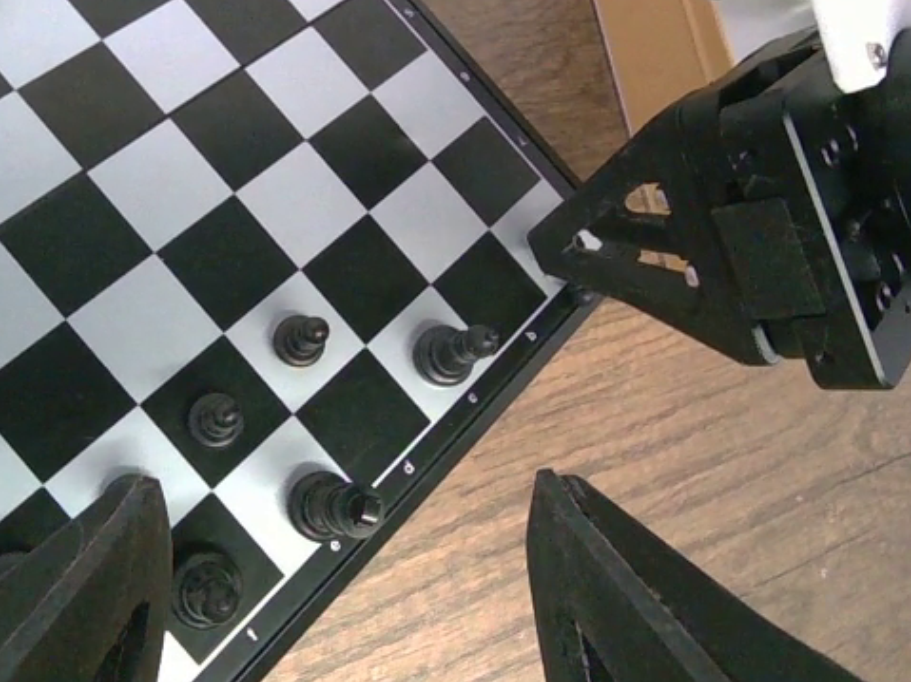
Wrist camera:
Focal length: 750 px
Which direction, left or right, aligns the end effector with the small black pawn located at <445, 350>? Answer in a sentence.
Measured against the claw, the small black pawn located at <445, 350> lies right.

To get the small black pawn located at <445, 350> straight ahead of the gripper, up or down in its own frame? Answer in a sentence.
To aim directly at the small black pawn located at <445, 350>, the end effector must shift, in its own frame, down.

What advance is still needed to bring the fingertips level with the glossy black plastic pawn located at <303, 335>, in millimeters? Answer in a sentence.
Counting only the direction the gripper points, the glossy black plastic pawn located at <303, 335> is ahead of the jaw tips by 109 millimeters.

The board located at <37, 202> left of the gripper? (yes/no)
Yes

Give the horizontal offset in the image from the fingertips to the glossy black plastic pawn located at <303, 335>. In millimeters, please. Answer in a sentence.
For the fingers to line up with the glossy black plastic pawn located at <303, 335>, the hand should shift 13 millimeters left.

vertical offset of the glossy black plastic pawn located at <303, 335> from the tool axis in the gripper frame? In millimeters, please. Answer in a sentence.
The TCP, moving up or down in the tool frame to center on the glossy black plastic pawn located at <303, 335>, needs to go 38 millimeters down.

